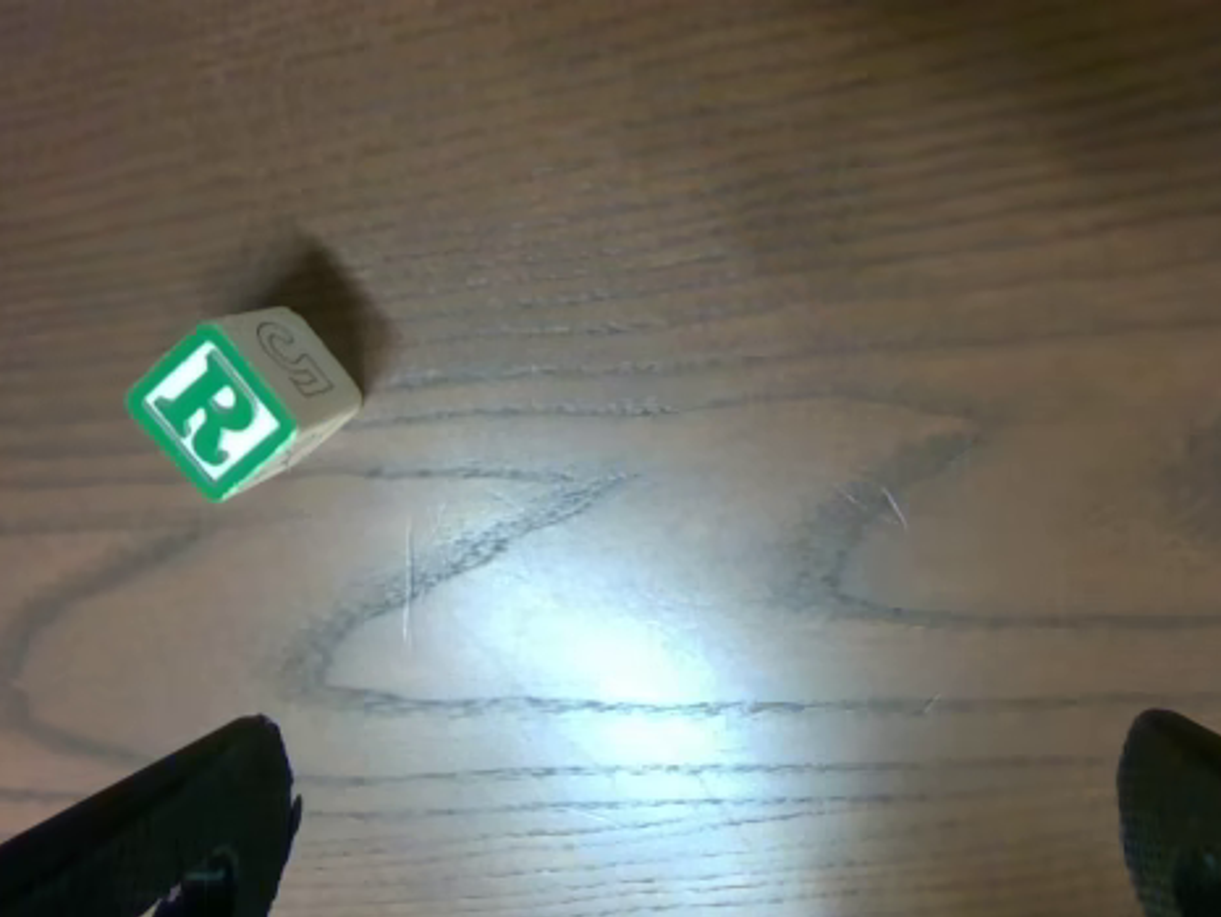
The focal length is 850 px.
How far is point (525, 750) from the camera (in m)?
0.228
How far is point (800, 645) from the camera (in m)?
0.211
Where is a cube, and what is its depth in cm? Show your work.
Pixel: (247, 394)
Endpoints: (174, 457), (316, 337)
Apparent size = √((316 − 174)² + (457 − 337)²) = 186 px
Actual size ≈ 4.0 cm
Depth = focal length × actual size ÷ apparent size = 850 × 4.0 ÷ 186 = 18.3 cm
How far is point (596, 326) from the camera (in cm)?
19.5
